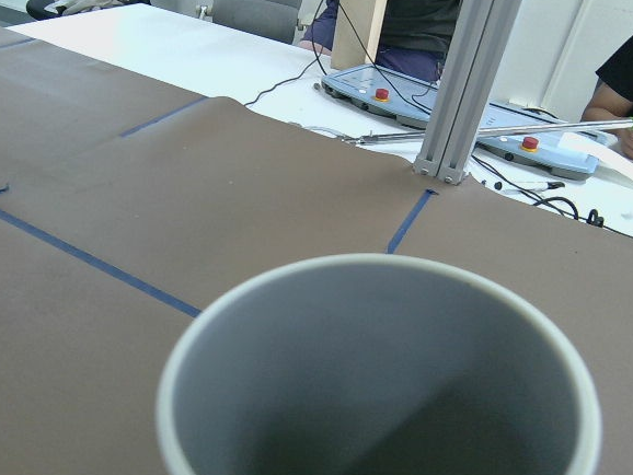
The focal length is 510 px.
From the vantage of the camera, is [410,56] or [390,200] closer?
[390,200]

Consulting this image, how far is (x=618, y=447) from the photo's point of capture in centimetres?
39.1

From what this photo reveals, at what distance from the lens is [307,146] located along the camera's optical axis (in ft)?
2.379

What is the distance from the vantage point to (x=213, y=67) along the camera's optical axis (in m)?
1.219

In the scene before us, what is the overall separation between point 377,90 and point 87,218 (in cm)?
74.9

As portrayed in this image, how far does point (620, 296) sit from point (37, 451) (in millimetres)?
551

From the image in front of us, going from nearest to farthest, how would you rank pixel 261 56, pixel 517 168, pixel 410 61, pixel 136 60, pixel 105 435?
pixel 105 435 → pixel 517 168 → pixel 136 60 → pixel 261 56 → pixel 410 61

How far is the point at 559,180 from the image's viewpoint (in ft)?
3.149

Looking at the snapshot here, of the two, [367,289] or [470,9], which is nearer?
[367,289]

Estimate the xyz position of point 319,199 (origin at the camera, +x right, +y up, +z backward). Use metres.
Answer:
(0.003, 0.046, -0.614)

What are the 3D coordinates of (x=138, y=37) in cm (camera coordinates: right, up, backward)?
(-47.2, 53.1, -132.4)

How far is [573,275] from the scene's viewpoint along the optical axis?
56.1 cm

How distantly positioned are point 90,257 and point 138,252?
0.044 meters

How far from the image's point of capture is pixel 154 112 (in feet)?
2.458

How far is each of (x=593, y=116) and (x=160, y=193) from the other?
1.214m

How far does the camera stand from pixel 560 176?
97.0cm

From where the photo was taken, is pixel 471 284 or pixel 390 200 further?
pixel 390 200

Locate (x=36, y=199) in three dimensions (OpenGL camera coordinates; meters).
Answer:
(-0.301, 0.041, -0.538)

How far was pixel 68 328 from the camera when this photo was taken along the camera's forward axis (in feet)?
1.331

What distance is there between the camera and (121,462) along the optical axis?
327 mm

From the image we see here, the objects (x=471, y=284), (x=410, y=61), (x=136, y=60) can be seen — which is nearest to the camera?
(x=471, y=284)

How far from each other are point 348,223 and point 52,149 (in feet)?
1.253

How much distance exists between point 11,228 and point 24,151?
162 mm
